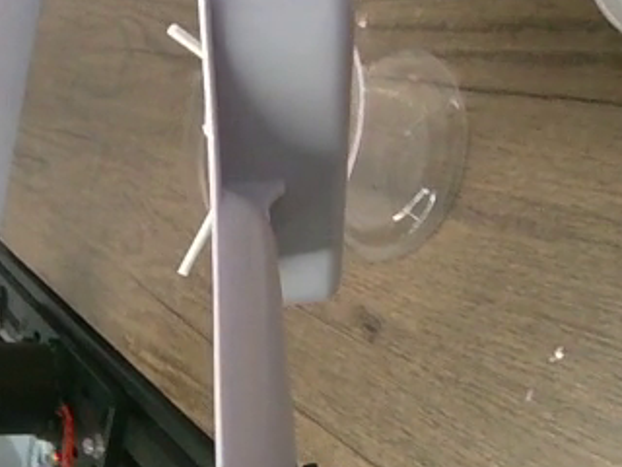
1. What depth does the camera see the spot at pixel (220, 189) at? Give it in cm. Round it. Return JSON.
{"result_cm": 12}
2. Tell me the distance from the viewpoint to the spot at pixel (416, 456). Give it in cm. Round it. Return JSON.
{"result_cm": 26}
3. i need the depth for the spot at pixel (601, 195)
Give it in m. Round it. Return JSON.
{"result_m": 0.22}
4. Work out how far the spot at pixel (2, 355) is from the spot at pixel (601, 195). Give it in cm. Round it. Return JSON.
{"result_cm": 39}
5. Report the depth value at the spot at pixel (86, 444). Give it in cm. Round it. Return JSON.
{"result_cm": 45}
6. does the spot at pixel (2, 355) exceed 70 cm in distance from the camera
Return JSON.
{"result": false}
